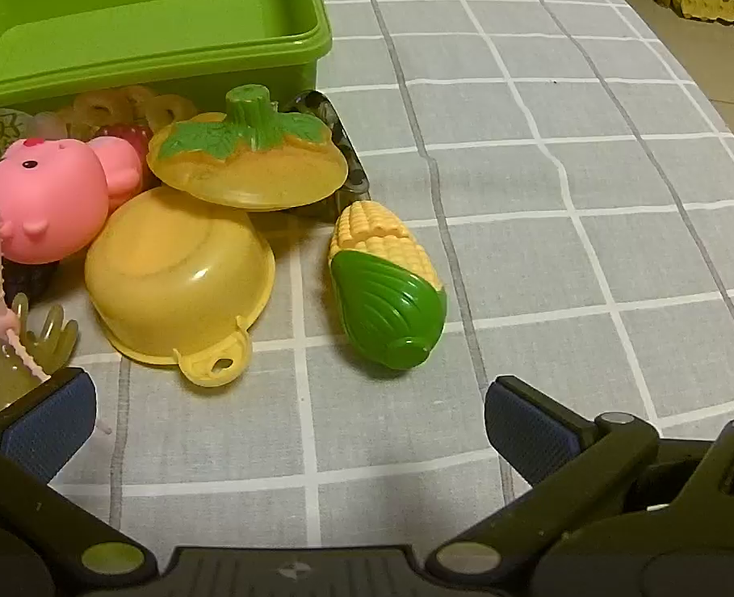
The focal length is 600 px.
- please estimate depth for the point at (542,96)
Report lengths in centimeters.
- It's roughly 34.8 cm from the lens.
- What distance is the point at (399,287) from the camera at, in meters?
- 0.216 m.
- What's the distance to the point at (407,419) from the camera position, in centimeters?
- About 22.4 cm from the camera.
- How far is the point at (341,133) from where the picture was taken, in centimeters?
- It's about 27.5 cm away.
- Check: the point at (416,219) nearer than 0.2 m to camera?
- no
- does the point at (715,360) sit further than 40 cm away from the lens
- no
